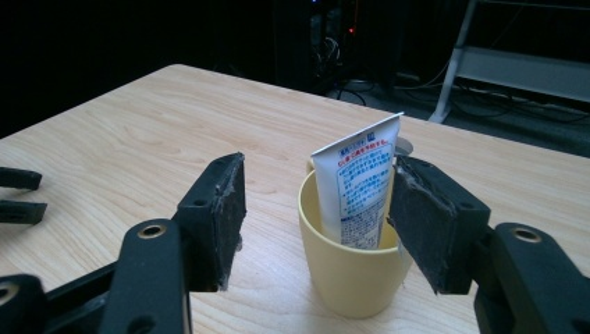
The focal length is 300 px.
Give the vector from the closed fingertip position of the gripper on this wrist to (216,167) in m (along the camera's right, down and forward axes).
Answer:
(-0.033, -0.008, -0.017)

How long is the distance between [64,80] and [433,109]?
1.721 meters

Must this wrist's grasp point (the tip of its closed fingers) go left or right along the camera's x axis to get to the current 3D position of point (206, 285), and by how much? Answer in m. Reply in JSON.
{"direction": "left", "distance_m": 0.032}

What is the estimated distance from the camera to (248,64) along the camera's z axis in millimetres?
1615

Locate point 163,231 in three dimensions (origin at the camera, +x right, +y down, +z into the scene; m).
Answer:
(-0.029, 0.014, 0.068)

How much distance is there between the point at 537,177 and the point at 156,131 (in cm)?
51.8

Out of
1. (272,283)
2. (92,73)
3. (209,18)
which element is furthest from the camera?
(209,18)

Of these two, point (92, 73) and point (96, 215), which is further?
point (92, 73)

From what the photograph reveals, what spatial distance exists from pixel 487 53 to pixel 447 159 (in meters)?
1.253

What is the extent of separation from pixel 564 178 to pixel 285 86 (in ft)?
4.427

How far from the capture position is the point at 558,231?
0.289 meters

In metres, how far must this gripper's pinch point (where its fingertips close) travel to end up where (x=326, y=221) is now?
0.074

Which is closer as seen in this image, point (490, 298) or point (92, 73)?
point (490, 298)

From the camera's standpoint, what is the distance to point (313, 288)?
258mm

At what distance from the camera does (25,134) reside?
19.40 inches

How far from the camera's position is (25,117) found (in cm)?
90.1

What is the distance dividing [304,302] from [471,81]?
1951 mm

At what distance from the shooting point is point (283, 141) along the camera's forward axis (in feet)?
1.411

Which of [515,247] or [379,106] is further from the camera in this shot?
[379,106]

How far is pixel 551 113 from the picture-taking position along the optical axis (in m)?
1.629

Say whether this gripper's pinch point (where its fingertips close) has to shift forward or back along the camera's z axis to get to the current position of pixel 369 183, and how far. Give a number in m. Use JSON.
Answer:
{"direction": "forward", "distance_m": 0.061}

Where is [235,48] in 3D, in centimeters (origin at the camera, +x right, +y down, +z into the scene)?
(-29.3, -60.7, 152.5)

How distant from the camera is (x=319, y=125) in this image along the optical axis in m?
0.458

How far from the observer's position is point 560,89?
1282 millimetres

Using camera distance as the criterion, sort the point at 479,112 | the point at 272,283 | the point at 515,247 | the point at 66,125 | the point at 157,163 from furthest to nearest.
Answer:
the point at 479,112 > the point at 66,125 > the point at 157,163 > the point at 272,283 > the point at 515,247

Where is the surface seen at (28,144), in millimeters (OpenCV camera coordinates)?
(-415, -37, 469)

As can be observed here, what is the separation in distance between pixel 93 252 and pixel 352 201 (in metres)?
0.277
